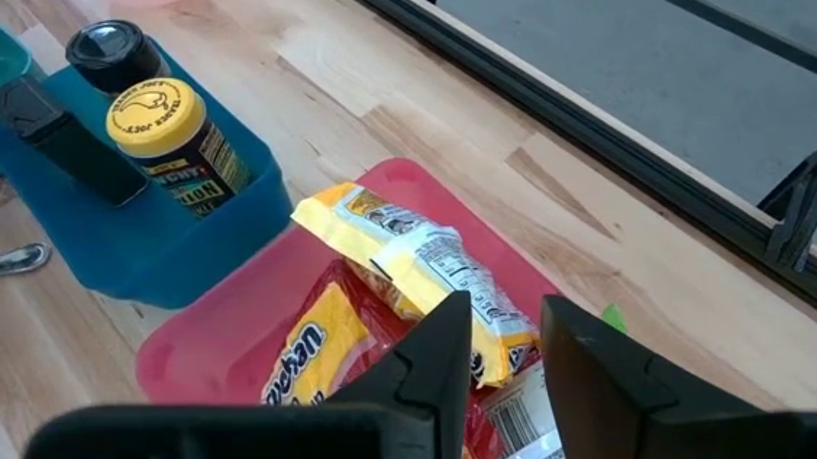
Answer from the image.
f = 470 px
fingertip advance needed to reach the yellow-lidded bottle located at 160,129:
155 mm
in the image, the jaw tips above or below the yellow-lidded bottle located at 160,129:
below
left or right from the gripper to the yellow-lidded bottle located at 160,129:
left
